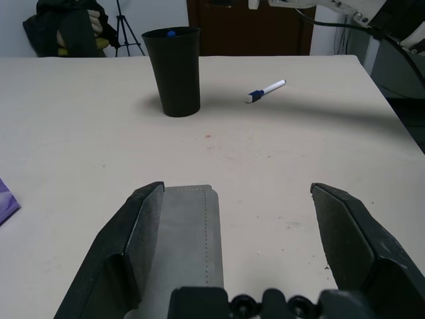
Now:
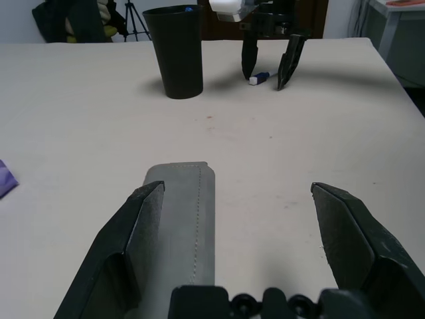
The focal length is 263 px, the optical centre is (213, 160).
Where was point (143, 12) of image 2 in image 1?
[142, 35]
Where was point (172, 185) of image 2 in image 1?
[179, 207]
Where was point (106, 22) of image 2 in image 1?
[98, 34]
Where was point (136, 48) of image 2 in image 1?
[131, 63]
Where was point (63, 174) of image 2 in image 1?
[65, 196]
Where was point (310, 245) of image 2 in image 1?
[313, 266]
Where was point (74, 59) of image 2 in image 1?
[69, 74]
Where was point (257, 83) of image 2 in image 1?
[253, 101]
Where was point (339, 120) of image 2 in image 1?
[334, 139]
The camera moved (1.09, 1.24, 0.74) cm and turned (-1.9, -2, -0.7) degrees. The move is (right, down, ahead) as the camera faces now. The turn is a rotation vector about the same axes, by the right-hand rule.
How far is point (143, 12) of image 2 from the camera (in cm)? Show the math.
Match in image 1: (142, 35)
Lens distortion: small
Corrected for the turn = (142, 35) rotated by (1.9, 2, 0.7) degrees = (152, 24)
Disparity in y = 24 - 12 = 12 px
Pixels from centre = 24 - 160 = -136 px
Depth = (focal length * move down - pixels from centre * move ahead) / disparity = (263 * 1.24 - (-136) * 0.74) / 12 = (326.12 - (-100.64)) / 12 = 426.76 / 12 = 35.6 cm
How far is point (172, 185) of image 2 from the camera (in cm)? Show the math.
Match in image 1: (179, 207)
Lens distortion: small
Corrected for the turn = (179, 207) rotated by (1.9, 2, 0.7) degrees = (188, 198)
Disparity in x = 188 - 172 = 16 px
Pixels from centre = 188 - 213 = -25 px
Depth = (focal length * move right - pixels from centre * move ahead) / disparity = (263 * 1.09 - (-25) * 0.74) / 16 = (286.67 - (-18.5)) / 16 = 305.17 / 16 = 19.1 cm
